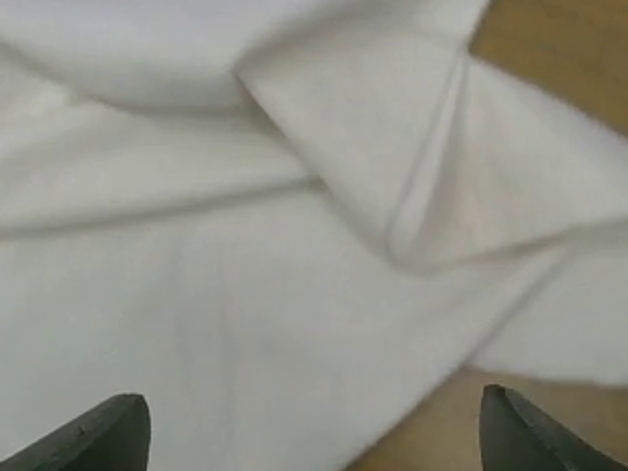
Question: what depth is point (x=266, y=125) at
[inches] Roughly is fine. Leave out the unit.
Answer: 11

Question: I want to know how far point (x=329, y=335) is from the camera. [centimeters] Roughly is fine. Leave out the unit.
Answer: 26

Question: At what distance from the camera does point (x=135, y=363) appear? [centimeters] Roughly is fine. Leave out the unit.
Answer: 26

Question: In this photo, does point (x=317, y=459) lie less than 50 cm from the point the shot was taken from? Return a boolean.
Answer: True

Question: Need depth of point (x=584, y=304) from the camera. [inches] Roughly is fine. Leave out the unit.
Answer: 10

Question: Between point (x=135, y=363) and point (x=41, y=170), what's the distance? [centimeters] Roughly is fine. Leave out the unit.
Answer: 7

